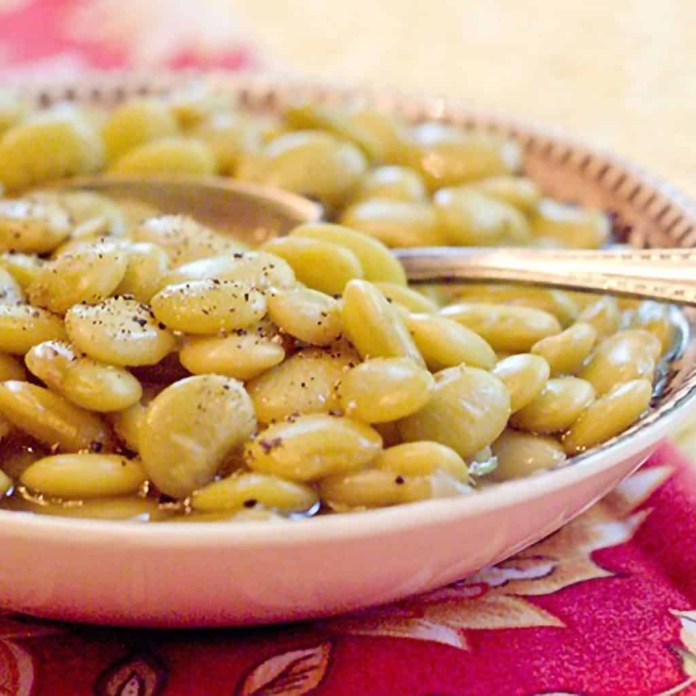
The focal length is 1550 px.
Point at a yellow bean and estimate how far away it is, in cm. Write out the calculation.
Pixel: (312, 447)
Opposite edges: (244, 455), (380, 440)
Apparent size = sqrt((380 - 244)^2 + (455 - 440)^2) = 137 px
Actual size: about 2.2 cm
Distance from the camera = focal length * actual size / apparent size = 1550 * 2.2 / 137 = 24.9 cm
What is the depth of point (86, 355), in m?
0.26
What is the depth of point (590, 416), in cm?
27.5
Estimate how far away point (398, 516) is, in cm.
22.8
